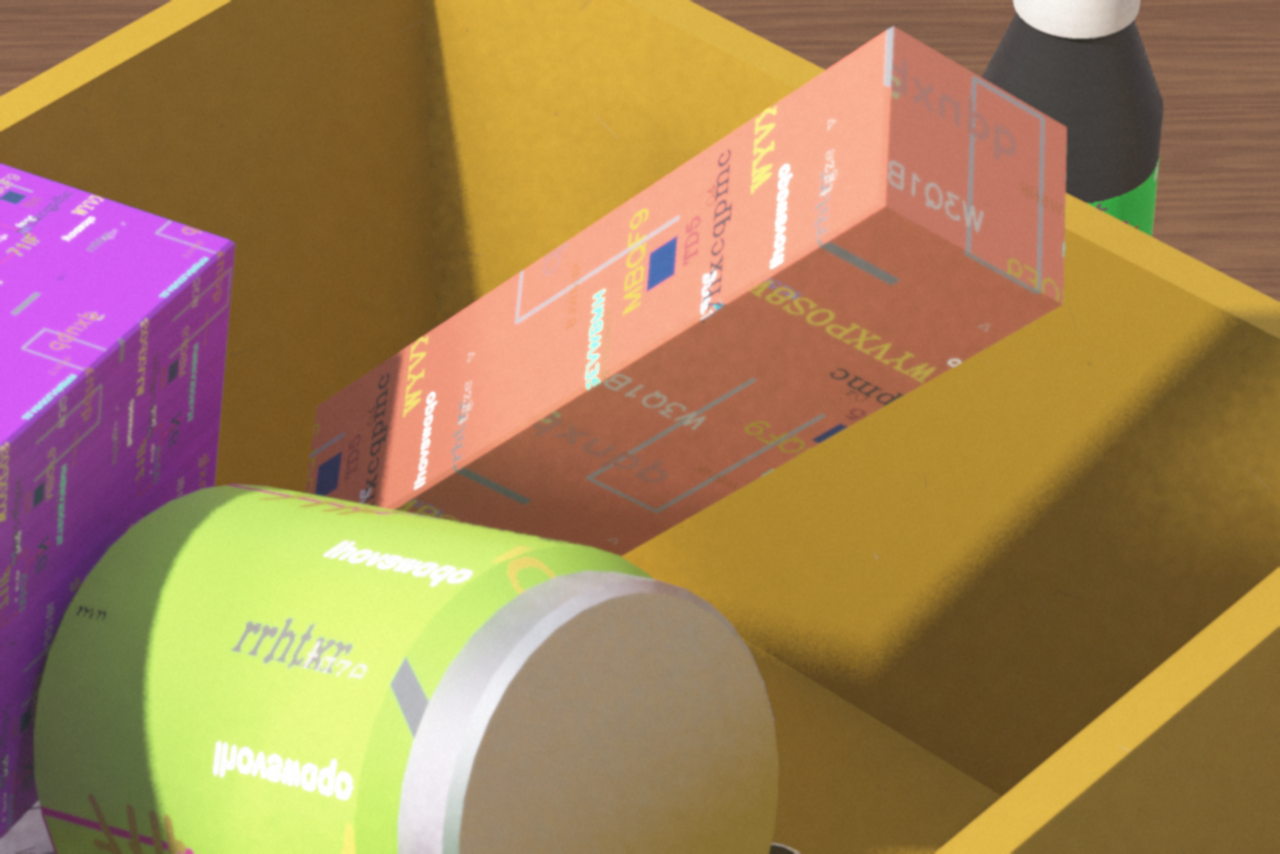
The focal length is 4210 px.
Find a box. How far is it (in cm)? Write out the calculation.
Location: (723, 313)
Edges: (618, 207), (785, 461)
Span in the image = √((785 − 618)² + (461 − 207)²) = 304 px
True span ≈ 5.8 cm
Depth = focal length × true span ÷ span in the image = 4210 × 5.8 ÷ 304 = 80.3 cm
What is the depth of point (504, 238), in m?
1.001
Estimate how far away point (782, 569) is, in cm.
98.8
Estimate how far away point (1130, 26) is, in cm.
100.3
